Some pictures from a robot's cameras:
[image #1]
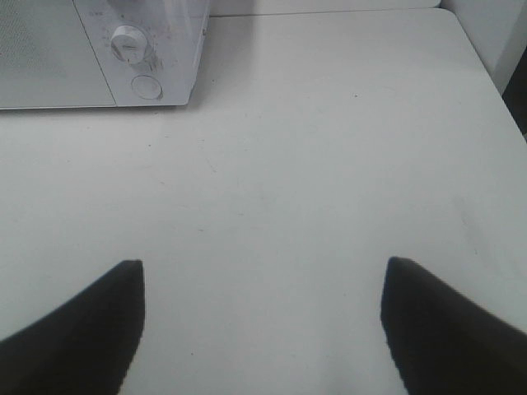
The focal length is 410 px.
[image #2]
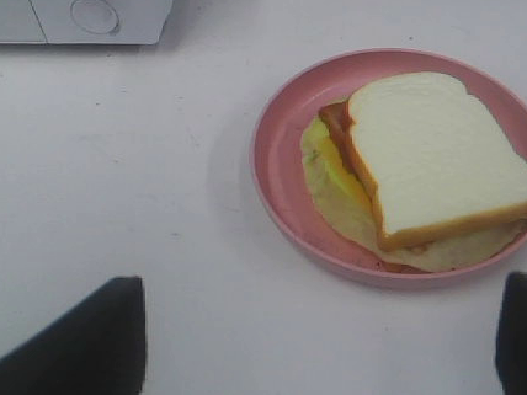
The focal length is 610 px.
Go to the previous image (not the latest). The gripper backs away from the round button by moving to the right.
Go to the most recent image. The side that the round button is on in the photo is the left.
